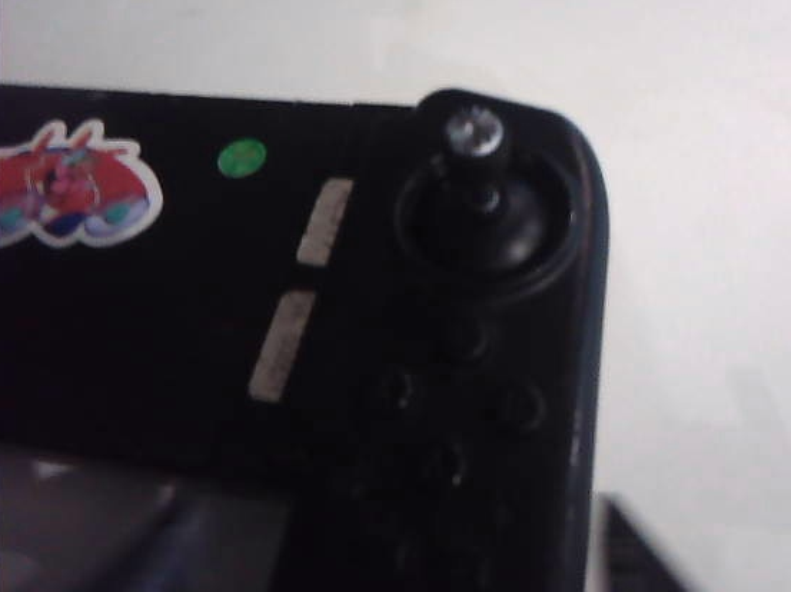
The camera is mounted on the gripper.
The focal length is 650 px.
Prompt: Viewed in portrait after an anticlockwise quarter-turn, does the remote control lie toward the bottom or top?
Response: Bottom

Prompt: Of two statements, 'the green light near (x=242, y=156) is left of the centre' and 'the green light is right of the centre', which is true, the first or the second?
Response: The first

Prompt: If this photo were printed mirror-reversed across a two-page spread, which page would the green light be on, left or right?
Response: Right

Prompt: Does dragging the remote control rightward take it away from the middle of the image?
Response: No

